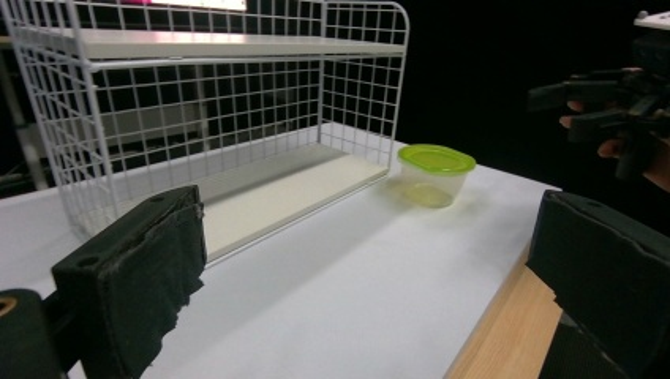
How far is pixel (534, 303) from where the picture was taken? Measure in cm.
about 34 centimetres
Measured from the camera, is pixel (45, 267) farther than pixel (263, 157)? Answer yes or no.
no
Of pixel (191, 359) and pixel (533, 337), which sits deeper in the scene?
pixel (533, 337)
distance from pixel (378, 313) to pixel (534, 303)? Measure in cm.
about 17 centimetres
